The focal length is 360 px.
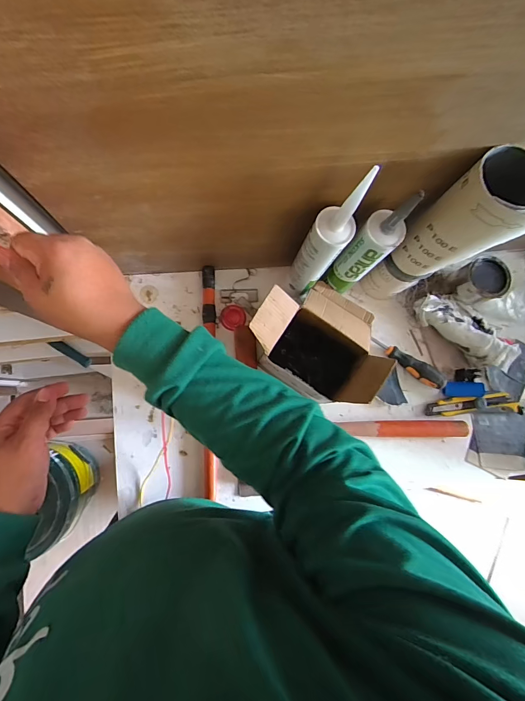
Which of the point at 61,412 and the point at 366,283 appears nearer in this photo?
the point at 61,412

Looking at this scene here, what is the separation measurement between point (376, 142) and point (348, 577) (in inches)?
14.07

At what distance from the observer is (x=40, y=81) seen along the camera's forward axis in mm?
235

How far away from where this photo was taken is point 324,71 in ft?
0.822

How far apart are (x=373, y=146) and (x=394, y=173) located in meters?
0.076

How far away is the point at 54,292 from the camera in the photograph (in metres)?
0.293

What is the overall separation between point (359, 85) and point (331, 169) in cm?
9.8

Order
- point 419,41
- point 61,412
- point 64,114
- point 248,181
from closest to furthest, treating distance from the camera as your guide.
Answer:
1. point 419,41
2. point 64,114
3. point 248,181
4. point 61,412

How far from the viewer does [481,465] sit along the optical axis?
24.10 inches

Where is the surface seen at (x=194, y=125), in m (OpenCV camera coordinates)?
(-0.055, -0.183, 0.289)

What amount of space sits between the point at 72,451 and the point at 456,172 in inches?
47.73

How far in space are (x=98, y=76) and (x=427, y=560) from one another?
1.263ft

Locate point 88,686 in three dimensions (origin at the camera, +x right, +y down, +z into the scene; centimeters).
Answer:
(-10.1, 19.5, 20.8)

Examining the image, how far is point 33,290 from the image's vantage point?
0.992 feet

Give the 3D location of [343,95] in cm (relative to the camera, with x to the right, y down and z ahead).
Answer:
(6.2, -19.5, 27.4)

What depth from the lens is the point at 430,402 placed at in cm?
61.5

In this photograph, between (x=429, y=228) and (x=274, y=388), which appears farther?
(x=429, y=228)

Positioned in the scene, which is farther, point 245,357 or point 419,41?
point 245,357

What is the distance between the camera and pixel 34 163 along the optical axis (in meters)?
0.311

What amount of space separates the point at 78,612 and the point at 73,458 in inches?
37.89

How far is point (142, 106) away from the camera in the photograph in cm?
26.4

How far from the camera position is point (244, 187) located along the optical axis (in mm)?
387

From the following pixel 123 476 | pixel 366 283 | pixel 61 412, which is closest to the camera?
pixel 61 412
